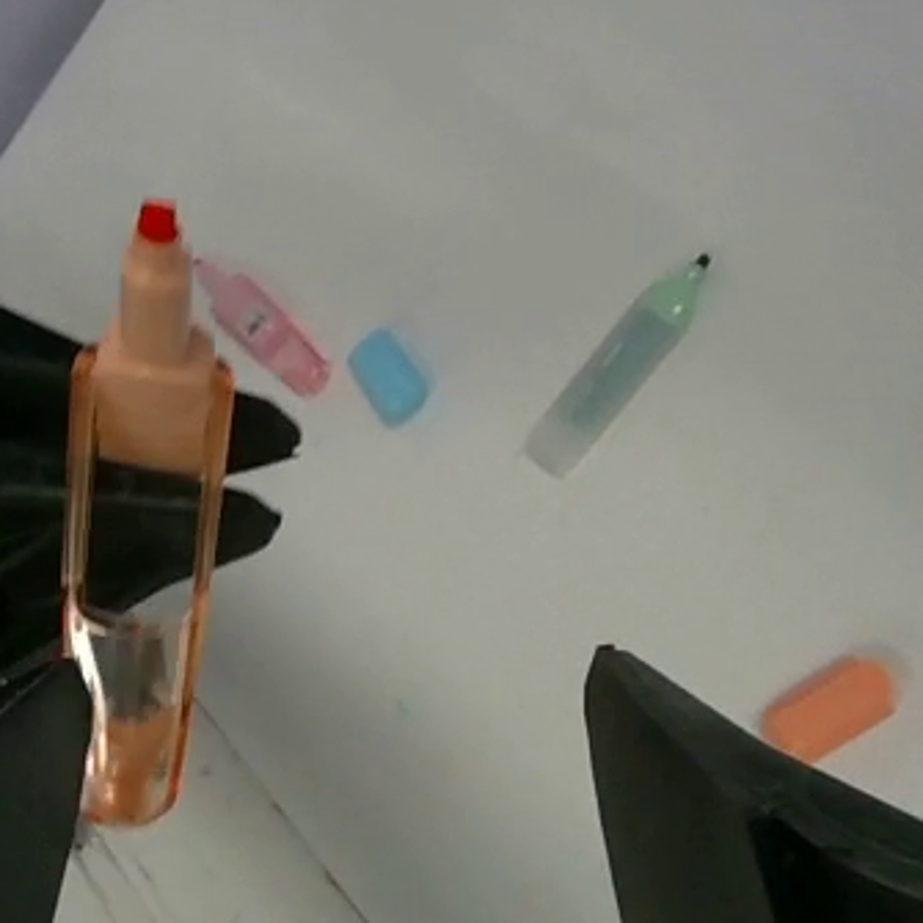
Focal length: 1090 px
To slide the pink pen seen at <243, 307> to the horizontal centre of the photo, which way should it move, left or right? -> Right
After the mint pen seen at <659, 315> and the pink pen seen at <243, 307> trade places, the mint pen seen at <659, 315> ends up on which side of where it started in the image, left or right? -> Left
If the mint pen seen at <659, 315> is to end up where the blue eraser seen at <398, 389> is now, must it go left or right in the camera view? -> Left
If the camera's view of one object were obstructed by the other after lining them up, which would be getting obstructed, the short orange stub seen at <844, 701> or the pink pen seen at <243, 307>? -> The pink pen
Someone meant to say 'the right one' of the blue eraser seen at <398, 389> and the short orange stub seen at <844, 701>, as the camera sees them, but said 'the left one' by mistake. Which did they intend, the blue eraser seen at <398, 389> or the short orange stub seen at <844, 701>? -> The short orange stub
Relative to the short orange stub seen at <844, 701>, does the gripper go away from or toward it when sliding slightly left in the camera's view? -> Away from
